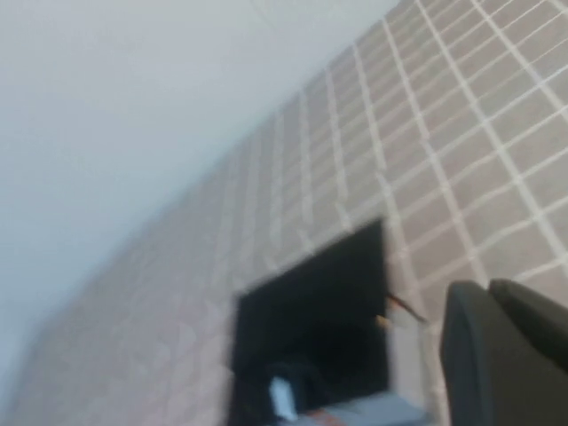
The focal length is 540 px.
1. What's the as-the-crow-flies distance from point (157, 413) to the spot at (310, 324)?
Around 26.1 cm.
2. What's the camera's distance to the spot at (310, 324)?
The depth is 38.2 cm.
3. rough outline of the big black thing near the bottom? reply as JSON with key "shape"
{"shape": "four-sided"}
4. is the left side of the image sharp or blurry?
blurry
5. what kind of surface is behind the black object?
a tiled surface
